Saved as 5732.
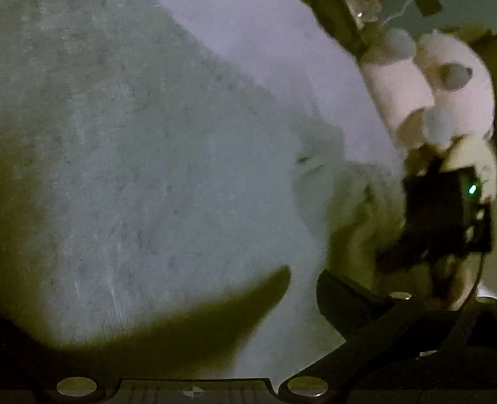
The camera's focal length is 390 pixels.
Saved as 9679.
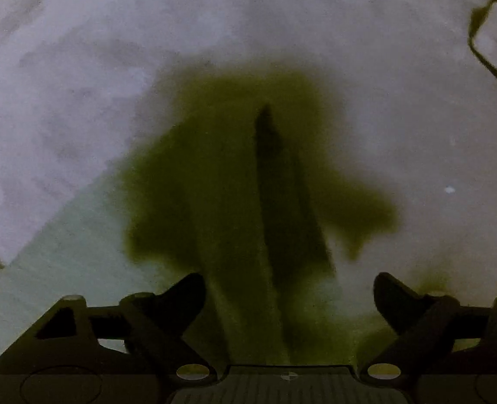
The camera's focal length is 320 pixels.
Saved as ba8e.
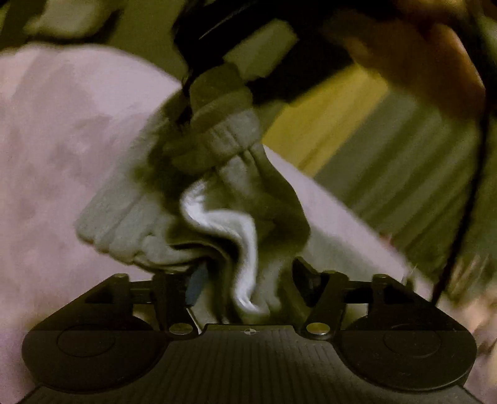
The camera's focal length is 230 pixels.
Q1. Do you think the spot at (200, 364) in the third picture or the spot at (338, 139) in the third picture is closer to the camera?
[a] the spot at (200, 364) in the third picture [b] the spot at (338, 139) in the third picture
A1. a

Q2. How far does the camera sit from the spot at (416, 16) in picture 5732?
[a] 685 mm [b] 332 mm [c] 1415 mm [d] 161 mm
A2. c

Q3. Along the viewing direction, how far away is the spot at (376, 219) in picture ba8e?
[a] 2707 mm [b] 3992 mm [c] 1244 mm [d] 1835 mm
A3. c

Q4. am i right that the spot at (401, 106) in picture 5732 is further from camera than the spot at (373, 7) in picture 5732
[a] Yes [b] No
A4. b

